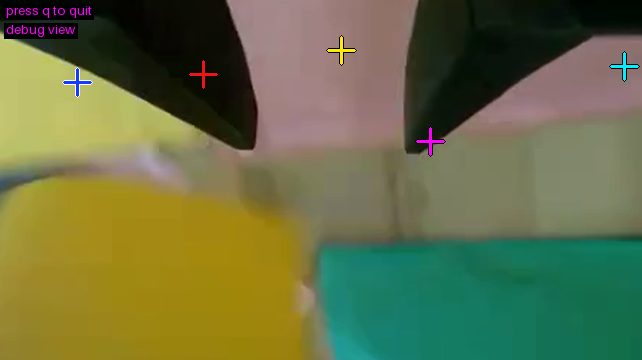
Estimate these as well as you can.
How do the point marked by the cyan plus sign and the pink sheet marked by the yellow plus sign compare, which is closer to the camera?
The point marked by the cyan plus sign, it seems.
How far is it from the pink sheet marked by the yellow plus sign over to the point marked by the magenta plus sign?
I get 22.6 cm.
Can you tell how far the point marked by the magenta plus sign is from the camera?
I'd say 9.5 cm.
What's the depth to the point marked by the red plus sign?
I'd say 8.3 cm.
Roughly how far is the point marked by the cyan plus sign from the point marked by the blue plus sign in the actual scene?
Just about 38.1 cm.
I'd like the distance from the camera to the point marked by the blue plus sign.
Looks like 39.1 cm.
